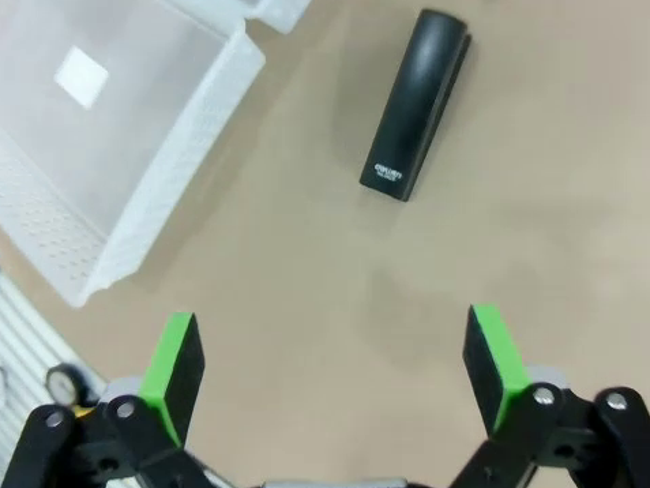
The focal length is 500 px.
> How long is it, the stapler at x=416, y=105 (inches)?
4.3 inches.
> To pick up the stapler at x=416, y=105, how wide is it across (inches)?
1.3 inches.
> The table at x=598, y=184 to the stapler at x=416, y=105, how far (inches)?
5.4 inches.
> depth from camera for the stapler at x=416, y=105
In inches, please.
10.7 inches.
